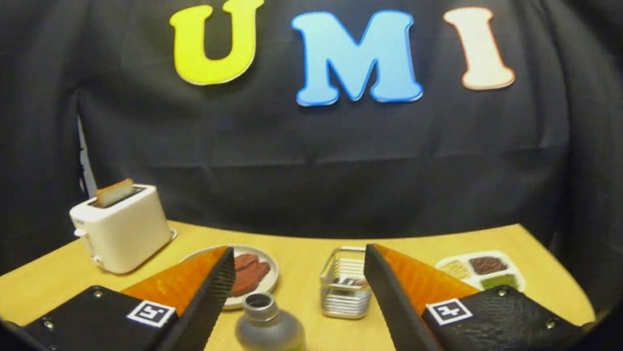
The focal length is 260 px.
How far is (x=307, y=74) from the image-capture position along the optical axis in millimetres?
629

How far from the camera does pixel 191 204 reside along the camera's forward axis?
775mm

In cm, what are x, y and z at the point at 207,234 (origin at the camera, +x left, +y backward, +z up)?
(25.4, -60.4, -17.4)

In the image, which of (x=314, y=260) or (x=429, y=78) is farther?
(x=429, y=78)

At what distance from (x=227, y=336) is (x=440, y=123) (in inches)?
26.62

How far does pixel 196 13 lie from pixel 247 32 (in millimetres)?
225

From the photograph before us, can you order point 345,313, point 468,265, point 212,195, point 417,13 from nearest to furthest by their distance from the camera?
point 345,313 < point 468,265 < point 417,13 < point 212,195

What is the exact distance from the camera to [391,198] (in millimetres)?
671

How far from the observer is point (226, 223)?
769mm

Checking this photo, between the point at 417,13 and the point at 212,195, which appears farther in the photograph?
the point at 212,195

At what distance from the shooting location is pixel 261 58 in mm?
635

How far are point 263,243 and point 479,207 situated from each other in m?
0.57

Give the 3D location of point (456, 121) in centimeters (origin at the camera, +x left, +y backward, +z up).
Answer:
(-37.6, -59.0, 14.9)

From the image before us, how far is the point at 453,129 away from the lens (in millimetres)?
596

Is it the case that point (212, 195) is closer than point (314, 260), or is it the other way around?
point (314, 260)

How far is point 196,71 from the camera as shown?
2.200 ft

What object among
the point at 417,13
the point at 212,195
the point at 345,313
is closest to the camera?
the point at 345,313

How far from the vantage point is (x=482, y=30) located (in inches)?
19.75

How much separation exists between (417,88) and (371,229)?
0.45m

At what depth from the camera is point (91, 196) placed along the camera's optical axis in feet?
2.70

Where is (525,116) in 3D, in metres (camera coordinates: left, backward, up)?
(-0.597, -0.529, 0.161)

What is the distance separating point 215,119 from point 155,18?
520 millimetres

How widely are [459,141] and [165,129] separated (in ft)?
2.82
